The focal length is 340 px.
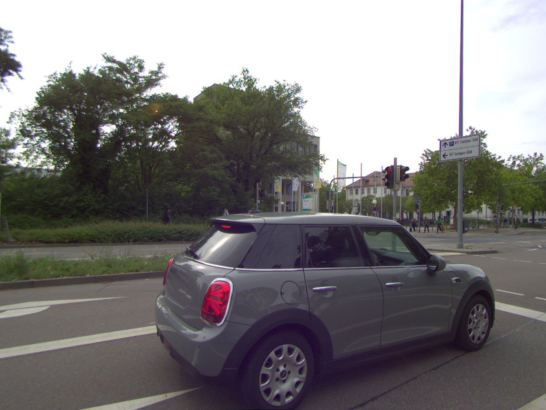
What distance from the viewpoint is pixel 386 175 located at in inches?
493

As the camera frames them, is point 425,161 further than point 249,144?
Yes

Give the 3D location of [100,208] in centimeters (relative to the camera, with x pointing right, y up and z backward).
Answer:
(-1214, -28, -2326)

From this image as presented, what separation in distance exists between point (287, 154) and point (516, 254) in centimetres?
2456

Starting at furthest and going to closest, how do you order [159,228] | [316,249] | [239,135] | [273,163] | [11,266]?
[273,163], [239,135], [159,228], [11,266], [316,249]

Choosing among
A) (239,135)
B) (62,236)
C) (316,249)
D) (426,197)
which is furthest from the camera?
(426,197)

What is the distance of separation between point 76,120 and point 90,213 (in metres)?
6.05

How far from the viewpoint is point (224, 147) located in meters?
33.1

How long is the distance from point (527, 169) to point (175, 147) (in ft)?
199

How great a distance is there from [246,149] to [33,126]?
18.8 meters

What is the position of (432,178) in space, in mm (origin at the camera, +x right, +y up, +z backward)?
(20085, 3202, -43188)

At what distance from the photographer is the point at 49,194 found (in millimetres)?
21024

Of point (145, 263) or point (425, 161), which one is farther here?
point (425, 161)

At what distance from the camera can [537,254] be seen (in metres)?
12.9

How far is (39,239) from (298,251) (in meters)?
15.7

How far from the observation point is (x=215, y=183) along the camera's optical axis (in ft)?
91.1

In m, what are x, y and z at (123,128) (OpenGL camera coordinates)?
(-10.51, 5.16, -23.28)

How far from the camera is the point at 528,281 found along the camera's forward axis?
7.53 m

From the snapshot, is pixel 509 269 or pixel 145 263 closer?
pixel 145 263

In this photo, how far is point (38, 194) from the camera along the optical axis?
2024cm

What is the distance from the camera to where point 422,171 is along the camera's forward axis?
45.6m

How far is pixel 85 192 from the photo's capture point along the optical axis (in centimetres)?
2238

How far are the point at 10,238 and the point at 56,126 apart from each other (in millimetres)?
13625
